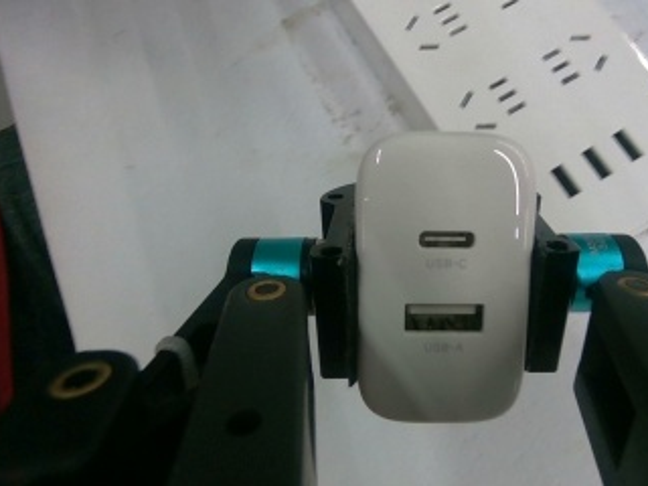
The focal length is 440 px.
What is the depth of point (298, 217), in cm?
19.5
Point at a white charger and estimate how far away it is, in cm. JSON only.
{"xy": [446, 274], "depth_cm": 7.2}
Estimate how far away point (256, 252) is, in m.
0.077
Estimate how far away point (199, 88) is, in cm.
21.4
